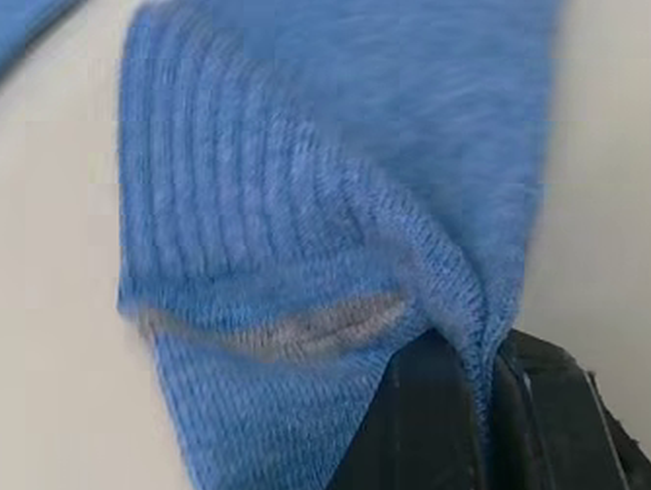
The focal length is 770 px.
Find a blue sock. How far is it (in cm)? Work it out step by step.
Pixel: (332, 131)
Edge pixels: (119, 139), (529, 230)
Span in the image = sqrt((529 - 119)^2 + (230 - 139)^2) = 420 px
Actual span: about 6.3 cm
Depth = focal length * actual span / span in the image = 770 * 6.3 / 420 = 11.6 cm
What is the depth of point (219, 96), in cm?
11.7
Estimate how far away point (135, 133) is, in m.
0.117
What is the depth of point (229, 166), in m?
0.110
